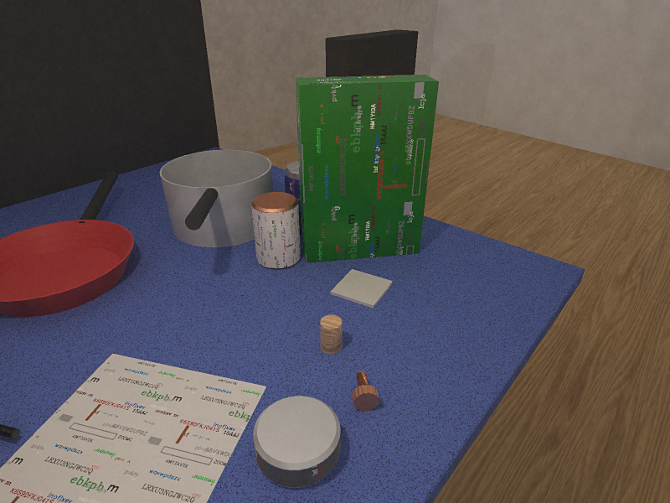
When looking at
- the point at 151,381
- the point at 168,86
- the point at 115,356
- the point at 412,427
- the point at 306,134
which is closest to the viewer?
the point at 412,427

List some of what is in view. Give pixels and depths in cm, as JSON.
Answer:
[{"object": "cylinder", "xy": [331, 334], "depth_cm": 55.9}, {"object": "box", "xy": [363, 163], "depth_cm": 69.1}, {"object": "pan", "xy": [63, 261], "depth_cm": 75.7}, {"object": "can", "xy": [276, 230], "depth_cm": 70.5}]

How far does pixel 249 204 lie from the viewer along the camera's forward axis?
794 millimetres

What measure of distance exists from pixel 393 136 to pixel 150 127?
72.8 cm

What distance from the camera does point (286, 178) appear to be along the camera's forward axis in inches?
31.93

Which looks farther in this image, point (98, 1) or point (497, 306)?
point (98, 1)

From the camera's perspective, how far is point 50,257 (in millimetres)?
769

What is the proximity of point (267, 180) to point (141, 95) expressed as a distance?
503 mm

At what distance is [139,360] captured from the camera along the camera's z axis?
567 mm

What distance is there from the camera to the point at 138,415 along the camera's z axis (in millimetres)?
494

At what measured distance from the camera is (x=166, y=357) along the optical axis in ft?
1.87

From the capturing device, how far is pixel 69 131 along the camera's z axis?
996mm

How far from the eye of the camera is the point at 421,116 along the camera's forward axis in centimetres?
66.8

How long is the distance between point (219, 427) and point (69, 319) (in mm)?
306

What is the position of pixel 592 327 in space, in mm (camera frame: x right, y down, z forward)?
(966, 284, 1699)

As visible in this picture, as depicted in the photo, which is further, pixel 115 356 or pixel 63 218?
pixel 63 218

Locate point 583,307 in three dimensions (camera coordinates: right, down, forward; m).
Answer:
(0.989, 0.222, 1.805)

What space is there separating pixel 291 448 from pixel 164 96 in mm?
993
